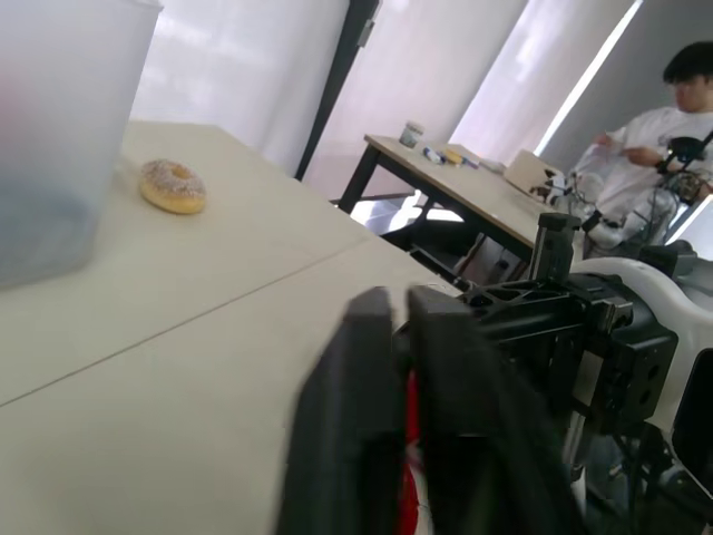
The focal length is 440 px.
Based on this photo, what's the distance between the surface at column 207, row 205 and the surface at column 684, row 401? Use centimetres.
About 54 centimeters apart.

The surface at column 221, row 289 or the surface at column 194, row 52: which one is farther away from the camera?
the surface at column 194, row 52

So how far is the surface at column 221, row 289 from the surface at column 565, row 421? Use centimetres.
Approximately 36 centimeters.

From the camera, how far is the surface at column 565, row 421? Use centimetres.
Approximately 15 centimeters.

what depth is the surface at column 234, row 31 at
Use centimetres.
It's about 87 centimeters away.

